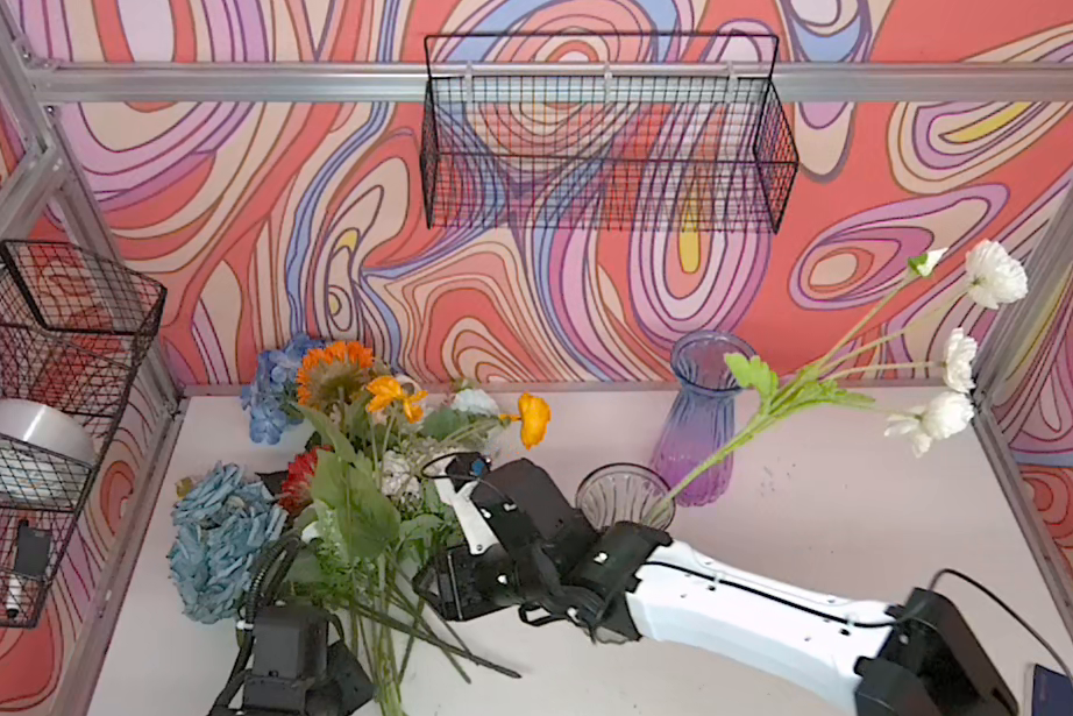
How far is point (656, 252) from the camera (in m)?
1.125
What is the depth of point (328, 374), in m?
0.994
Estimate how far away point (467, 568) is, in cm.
76.4
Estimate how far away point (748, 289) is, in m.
1.176
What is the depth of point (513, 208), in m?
1.075
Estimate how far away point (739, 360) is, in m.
0.728
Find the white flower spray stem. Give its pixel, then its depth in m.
(997, 278), 0.702 m
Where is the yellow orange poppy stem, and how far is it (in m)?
(533, 415), 1.051 m
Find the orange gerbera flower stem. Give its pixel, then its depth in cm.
(326, 373), 99.4 cm
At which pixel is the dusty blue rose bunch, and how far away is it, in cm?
(224, 527), 91.1 cm
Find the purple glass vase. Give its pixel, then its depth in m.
(701, 405), 0.974 m
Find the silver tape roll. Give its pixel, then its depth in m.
(19, 449), 0.708 m
